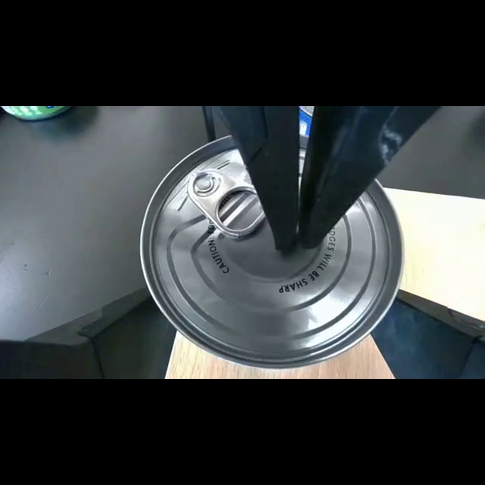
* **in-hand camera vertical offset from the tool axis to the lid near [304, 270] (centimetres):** 2 up
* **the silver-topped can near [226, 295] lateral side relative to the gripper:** left
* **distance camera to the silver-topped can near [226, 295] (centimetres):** 8
